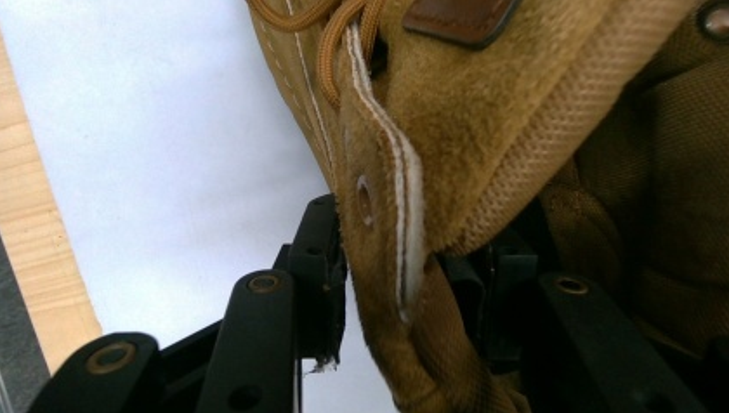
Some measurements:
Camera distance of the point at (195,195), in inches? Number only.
7.8

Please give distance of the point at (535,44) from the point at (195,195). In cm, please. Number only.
18.8

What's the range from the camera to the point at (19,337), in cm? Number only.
21.2

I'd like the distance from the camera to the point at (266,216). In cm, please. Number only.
20.0

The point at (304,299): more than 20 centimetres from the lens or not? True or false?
false

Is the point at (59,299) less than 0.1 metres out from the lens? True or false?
false

